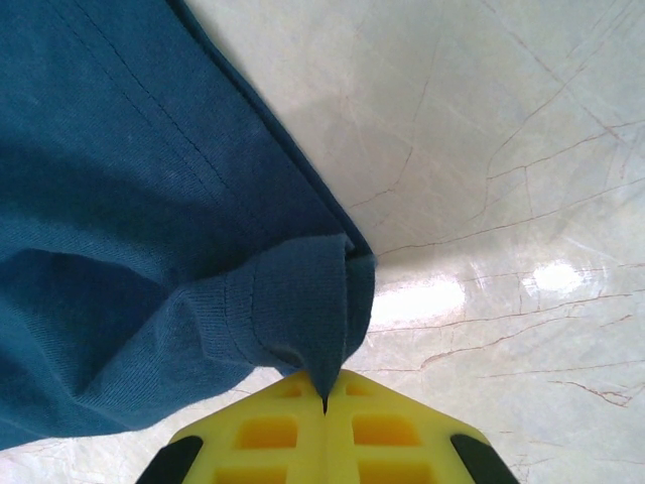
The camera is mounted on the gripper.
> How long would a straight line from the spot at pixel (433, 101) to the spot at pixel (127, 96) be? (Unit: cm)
~7.8 centimeters
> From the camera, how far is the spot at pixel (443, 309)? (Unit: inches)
~4.5 inches
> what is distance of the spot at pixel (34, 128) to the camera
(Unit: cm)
~11.2 centimeters
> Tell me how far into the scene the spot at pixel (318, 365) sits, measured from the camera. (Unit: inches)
~3.2 inches
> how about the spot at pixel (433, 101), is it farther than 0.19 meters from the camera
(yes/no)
no
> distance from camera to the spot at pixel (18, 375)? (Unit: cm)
~14.5 centimeters
